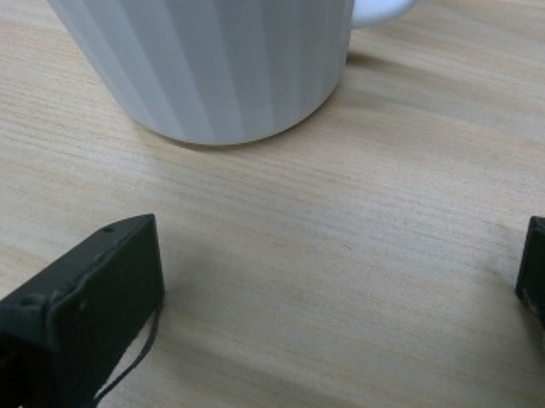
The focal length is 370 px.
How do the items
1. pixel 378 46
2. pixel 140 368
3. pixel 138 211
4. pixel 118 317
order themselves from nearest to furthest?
pixel 118 317
pixel 140 368
pixel 138 211
pixel 378 46

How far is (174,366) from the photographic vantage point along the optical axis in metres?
0.089

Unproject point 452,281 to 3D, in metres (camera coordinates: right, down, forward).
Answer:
(0.047, 0.020, 0.092)

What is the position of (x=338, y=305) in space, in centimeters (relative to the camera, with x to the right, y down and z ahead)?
(1.7, 2.6, 9.2)

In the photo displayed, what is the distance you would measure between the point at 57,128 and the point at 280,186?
0.253 ft

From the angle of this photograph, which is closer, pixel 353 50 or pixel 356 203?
pixel 356 203

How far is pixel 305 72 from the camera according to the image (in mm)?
96

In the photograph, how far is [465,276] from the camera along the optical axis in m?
0.092

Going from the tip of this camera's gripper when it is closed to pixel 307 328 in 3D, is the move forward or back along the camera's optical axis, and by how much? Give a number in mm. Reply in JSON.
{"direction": "back", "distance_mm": 21}

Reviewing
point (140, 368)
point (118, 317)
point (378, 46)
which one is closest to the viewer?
point (118, 317)

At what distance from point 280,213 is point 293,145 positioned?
0.95 inches

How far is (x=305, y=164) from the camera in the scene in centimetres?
11.3

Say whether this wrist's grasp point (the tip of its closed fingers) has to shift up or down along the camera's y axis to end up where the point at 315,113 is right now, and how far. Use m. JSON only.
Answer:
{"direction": "up", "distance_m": 0.037}

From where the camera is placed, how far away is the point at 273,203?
10.7 cm

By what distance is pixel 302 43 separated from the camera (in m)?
0.087

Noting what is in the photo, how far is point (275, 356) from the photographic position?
8.8 cm

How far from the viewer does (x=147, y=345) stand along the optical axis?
0.302ft

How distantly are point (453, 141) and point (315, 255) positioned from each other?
5.8 cm

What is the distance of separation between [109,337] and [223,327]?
0.031 meters

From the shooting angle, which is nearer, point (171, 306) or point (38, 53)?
point (171, 306)

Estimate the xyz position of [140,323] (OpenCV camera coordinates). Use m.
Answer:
(-0.026, 0.024, 0.076)

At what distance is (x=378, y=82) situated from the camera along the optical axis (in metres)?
0.126

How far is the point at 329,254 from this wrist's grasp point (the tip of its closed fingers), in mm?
15

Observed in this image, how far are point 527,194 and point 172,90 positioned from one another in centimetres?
10.2

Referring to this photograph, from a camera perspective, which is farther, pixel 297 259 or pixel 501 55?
pixel 501 55

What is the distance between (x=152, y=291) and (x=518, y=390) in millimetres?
85

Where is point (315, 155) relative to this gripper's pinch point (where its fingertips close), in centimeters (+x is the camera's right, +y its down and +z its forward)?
(-0.6, -2.1, 0.3)
